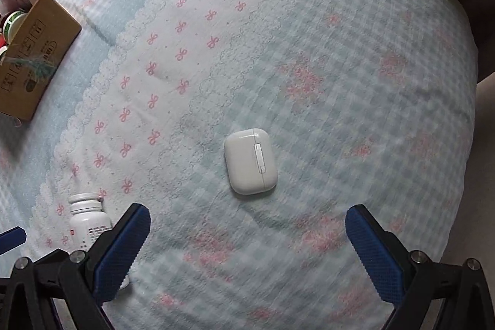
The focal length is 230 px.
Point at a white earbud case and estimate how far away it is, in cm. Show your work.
Pixel: (249, 154)
Edge pixels: (243, 130), (256, 192)
Apparent span = sqrt((256 - 243)**2 + (192 - 130)**2) = 63 px
Real span ~ 5.6 cm
Distance = focal length * real span / apparent span = 230 * 5.6 / 63 = 20.4 cm
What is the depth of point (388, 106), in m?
0.22
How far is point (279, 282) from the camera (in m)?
0.19
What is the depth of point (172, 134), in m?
0.23
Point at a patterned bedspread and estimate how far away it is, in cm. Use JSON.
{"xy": [223, 17], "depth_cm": 24.4}
